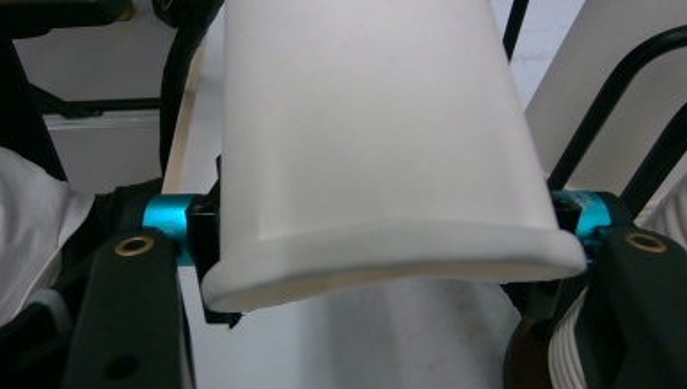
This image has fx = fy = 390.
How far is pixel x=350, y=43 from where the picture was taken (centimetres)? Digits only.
7.5
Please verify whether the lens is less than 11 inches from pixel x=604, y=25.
yes
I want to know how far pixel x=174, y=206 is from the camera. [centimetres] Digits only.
8.3
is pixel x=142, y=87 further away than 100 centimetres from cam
yes
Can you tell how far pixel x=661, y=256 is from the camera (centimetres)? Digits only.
6.8
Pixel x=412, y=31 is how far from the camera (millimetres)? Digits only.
76
